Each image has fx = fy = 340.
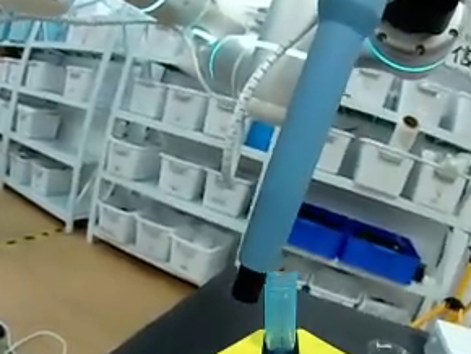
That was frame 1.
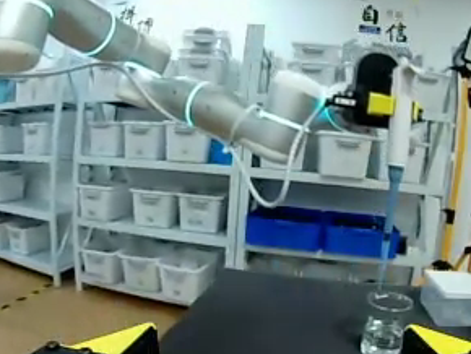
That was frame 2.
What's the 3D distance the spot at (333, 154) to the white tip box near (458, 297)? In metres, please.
1.32 m

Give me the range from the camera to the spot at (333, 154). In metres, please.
1.73 m

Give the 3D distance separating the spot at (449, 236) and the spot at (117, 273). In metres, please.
2.06 m

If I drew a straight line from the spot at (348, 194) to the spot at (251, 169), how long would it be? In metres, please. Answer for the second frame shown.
0.80 m

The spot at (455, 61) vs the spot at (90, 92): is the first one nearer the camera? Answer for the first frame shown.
Yes

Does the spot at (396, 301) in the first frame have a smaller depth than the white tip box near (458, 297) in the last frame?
No

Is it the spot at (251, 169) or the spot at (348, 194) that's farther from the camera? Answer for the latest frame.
The spot at (348, 194)

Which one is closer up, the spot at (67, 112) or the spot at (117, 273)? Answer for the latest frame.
The spot at (117, 273)

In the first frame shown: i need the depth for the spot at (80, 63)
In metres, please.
2.93 m

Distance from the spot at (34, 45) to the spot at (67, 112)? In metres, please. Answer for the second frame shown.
2.35 m

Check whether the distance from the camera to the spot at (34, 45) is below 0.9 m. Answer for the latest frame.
Yes

